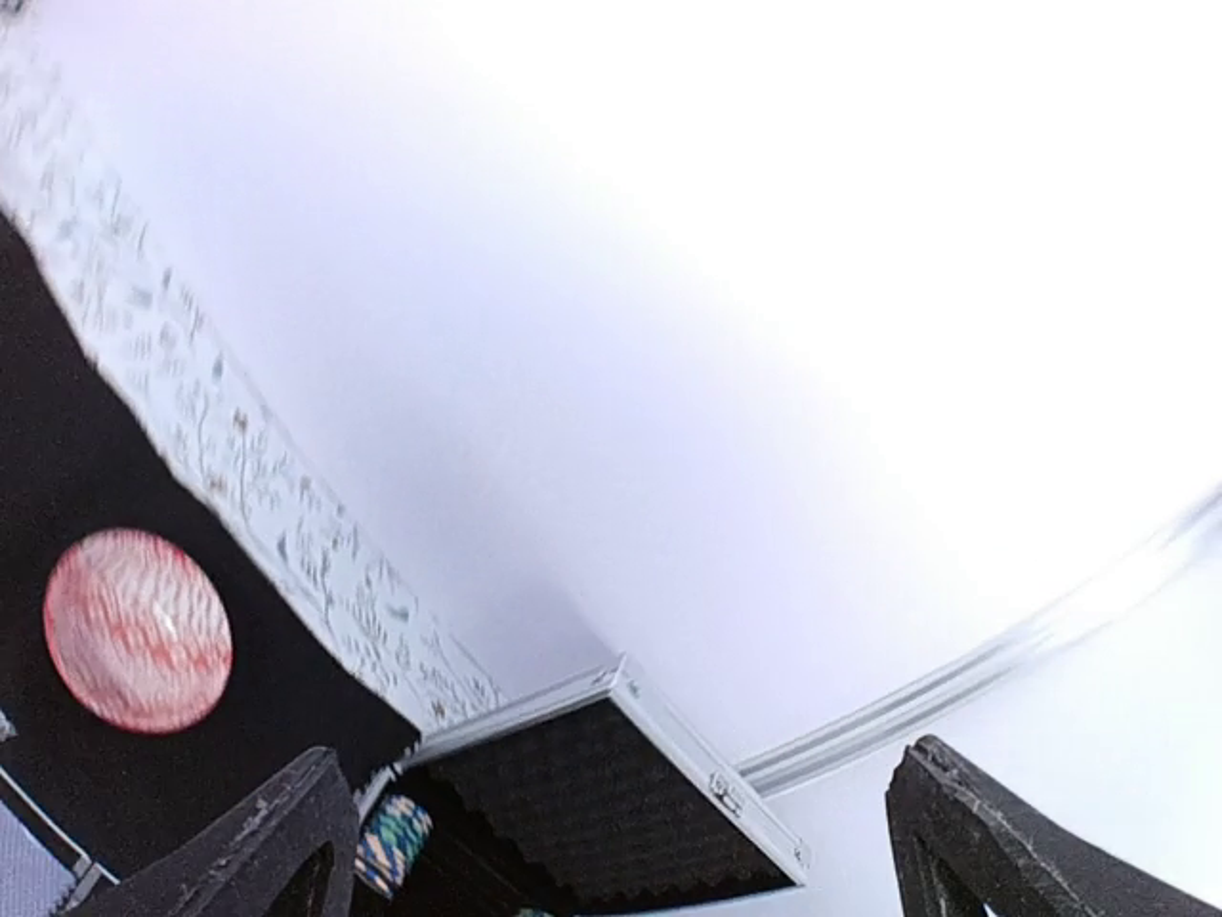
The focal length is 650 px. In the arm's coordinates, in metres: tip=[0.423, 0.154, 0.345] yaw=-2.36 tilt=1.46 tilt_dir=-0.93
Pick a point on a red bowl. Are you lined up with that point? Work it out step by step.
Red bowl: pixel (134, 616)
Going straight down, the gripper lands at: (104, 887)
Gap right in the picture ≈ -0.051 m, ignoring height (the point only appears right of the landing spot because of the viewpoint)
Gap up in the picture ≈ 0.159 m
Picture right, in the arm's axes = (cos(yaw), sin(yaw)) = (cos(-2.36), sin(-2.36)) = (-0.710, -0.704)
Picture up, in the arm's axes = (-sin(yaw), cos(yaw)) = (0.704, -0.710)
Move = gap right × picture right + gap up × picture up = -0.051 × (-0.710, -0.704) + 0.159 × (0.704, -0.710) = (0.148, -0.077) m
Target = tip + move = (0.423, 0.154) + (0.148, -0.077) = (0.571, 0.077) m
Length of the move = √(0.148² + (-0.077)²) = 0.167 m
Lined up (within 0.02 m)? 0.167 ≥ 0.02, so no
